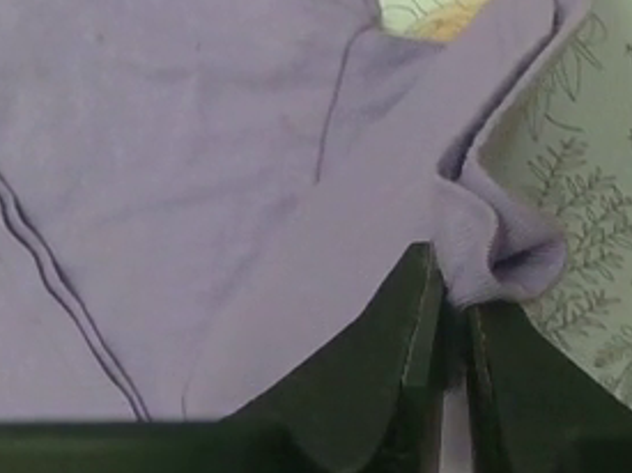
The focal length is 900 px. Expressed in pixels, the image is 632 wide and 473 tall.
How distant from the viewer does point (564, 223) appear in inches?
10.78

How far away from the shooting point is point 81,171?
1.084ft

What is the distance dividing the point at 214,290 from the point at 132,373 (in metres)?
0.046

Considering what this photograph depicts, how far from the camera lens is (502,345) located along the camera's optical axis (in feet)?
0.322

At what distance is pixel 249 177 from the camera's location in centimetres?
31.0

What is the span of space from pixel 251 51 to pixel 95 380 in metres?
0.131

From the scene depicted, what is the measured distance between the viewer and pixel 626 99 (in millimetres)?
260

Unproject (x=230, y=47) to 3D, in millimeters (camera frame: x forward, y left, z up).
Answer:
(303, 28, 63)

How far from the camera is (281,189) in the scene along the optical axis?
306 mm

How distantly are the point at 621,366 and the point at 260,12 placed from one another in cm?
16.3

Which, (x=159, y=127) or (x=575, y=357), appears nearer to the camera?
(x=575, y=357)

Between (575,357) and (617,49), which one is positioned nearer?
(617,49)

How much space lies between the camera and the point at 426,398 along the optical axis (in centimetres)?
8.5

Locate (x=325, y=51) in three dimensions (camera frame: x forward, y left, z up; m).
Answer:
(0.292, -0.003, 0.060)

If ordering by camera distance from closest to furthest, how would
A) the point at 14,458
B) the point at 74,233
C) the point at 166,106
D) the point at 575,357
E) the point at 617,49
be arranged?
the point at 14,458 → the point at 617,49 → the point at 575,357 → the point at 166,106 → the point at 74,233

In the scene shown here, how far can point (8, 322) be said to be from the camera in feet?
1.153

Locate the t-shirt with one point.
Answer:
(499, 216)

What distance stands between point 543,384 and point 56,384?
0.945 feet
